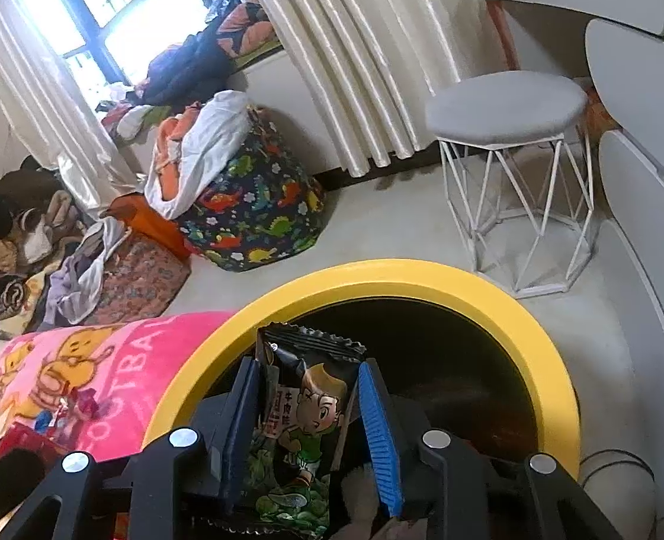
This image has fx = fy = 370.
For the log: distance between the spot at pixel <330, 441> and the spot at pixel <314, 333>? Measure in centimeters. Roughly is fine.
Answer:
Roughly 4 centimetres in a straight line.
What depth would a depth sensor at the camera report for the dark cartoon-printed foil snack packet? Measure in centimeters. Roughly is fine.
Answer:
Close to 11 centimetres.
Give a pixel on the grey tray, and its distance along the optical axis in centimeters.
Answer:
I don't see any grey tray in this image.
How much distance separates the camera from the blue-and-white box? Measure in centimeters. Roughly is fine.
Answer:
I don't see the blue-and-white box anywhere in the frame.
